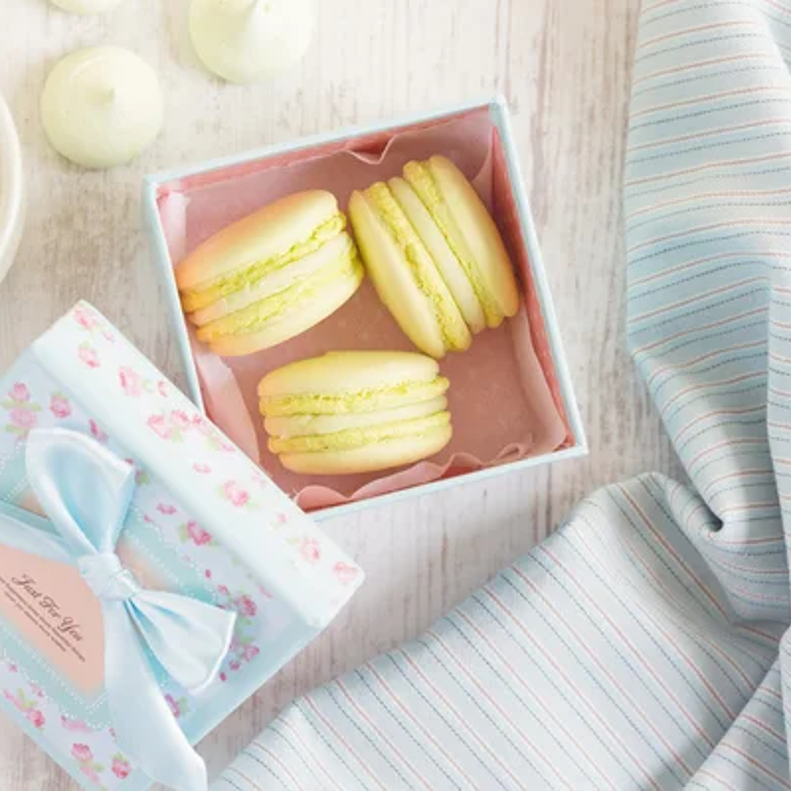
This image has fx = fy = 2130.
Question: Let me know whether the open gift box at [481, 376] exceeds 0.06 metres in width.
Answer: Yes.

Question: How wide is the pastel colored macaron at [436, 256] where the fingers would close on it (meters)?
Answer: 0.045 metres.

Question: What's your best estimate of how long the macaron shell at [351, 420] is (meters)?
Answer: 0.047 metres.

